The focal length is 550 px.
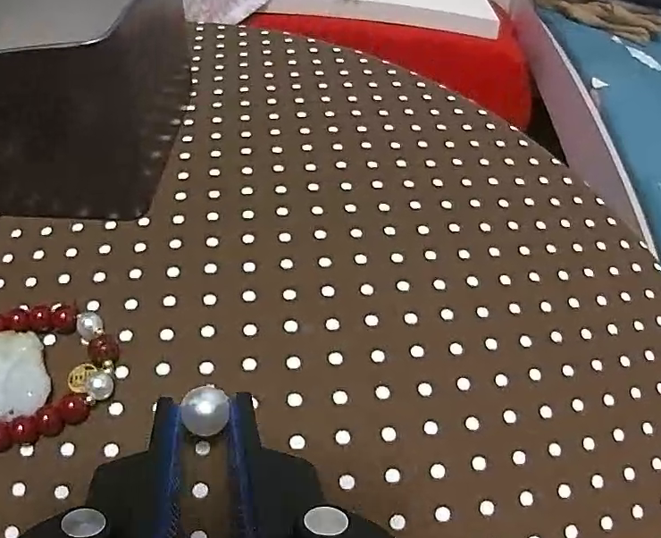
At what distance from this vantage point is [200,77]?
0.817ft

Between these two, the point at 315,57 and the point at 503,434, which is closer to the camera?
the point at 503,434

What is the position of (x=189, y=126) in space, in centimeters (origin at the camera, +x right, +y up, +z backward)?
(-5.7, 6.0, -22.1)

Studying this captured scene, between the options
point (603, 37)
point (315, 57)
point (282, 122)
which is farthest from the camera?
point (603, 37)

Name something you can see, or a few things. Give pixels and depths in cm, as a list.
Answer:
- tabletop (389,246): 18.3 cm
- gold charm (79,380): 13.8 cm

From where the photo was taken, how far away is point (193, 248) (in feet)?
0.575

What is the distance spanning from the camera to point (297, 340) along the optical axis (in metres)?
0.156

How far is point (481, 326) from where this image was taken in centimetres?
16.5

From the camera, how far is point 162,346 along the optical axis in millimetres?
150

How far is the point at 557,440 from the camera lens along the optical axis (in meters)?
0.142

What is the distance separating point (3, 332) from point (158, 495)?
0.092 metres

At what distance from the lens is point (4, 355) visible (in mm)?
133

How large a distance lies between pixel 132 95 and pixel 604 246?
17.7 centimetres

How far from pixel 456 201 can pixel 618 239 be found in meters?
0.070

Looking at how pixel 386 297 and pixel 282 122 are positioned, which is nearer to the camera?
pixel 386 297

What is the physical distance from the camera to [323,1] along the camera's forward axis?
1110 millimetres

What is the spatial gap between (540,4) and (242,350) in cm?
131.1

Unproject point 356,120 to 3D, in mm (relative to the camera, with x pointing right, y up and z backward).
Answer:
(13, 63, -230)
